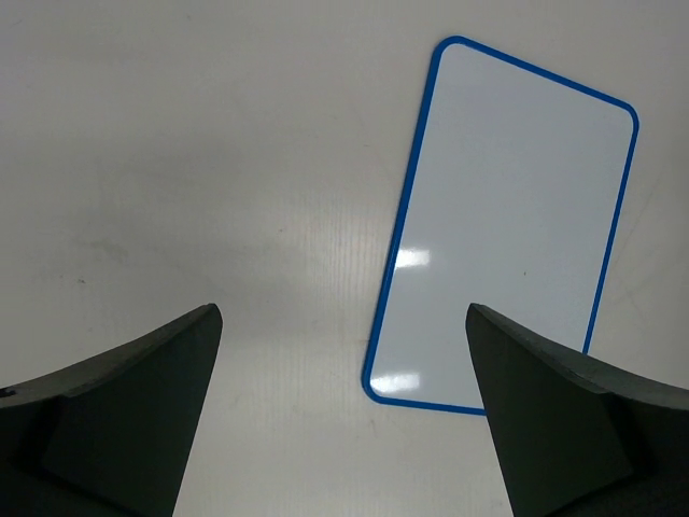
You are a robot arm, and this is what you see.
From the viewpoint of this shot, is point (333, 310) under 0.8 m away? (yes/no) Yes.
How far does point (572, 158) lie from the point of view of this shot? Answer in a sentence. Measured from the camera, point (572, 158) is 0.369 m away.
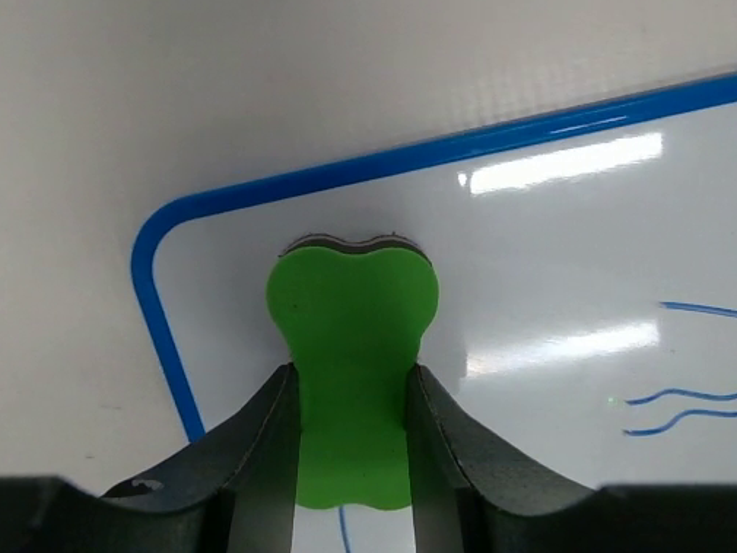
From the viewpoint of this shot, is point (553, 162) under 0.063 m away? (yes/no) No.
How far does point (264, 438) lie from the point of view of this shot? Answer in a sentence. Measured from the camera, point (264, 438) is 0.093 m away.
